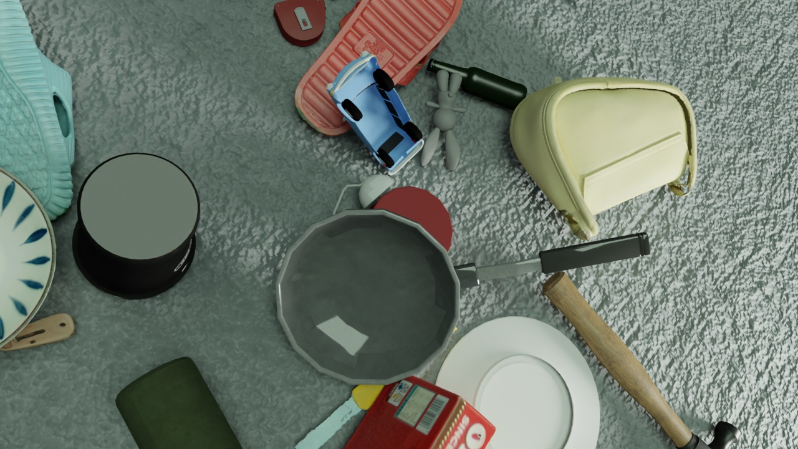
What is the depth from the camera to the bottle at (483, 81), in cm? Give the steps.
Opposite edges: (427, 63), (523, 99)
Actual span across the line of sight ~ 12.3 cm
Span in pixels = sqrt((523 - 427)**2 + (99 - 63)**2) = 103 px
Focal length ~ 570 px
Depth = focal length * actual span / span in pixels = 570 * 12.3 / 103 = 68.1 cm
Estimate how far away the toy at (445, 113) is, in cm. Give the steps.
Opposite edges: (456, 72), (446, 167)
Actual span across the line of sight ~ 11.0 cm
Span in pixels = sqrt((456 - 446)**2 + (167 - 72)**2) = 96 px
Depth = focal length * actual span / span in pixels = 570 * 11.0 / 96 = 65.3 cm
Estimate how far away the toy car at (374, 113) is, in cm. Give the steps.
Opposite edges: (344, 66), (411, 158)
Actual span across the line of sight ~ 11.8 cm
Span in pixels = sqrt((411 - 344)**2 + (158 - 66)**2) = 114 px
Depth = focal length * actual span / span in pixels = 570 * 11.8 / 114 = 59.0 cm
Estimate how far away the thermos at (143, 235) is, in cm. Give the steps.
Opposite edges: (136, 152), (136, 299)
Actual span across the line of sight ~ 11.8 cm
Span in pixels = 299 - 152 = 147 px
Depth = focal length * actual span / span in pixels = 570 * 11.8 / 147 = 45.8 cm
